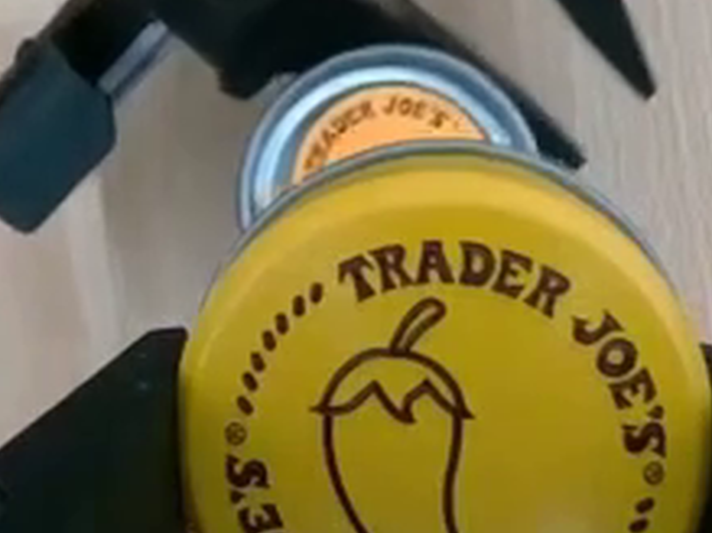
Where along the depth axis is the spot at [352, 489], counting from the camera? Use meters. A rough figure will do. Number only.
0.09
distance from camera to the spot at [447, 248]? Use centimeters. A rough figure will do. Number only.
9
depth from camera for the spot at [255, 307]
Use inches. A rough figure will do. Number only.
3
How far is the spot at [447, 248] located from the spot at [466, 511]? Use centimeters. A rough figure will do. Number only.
2
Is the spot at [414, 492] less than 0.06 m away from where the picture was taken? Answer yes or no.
no
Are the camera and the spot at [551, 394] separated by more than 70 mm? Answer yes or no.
yes
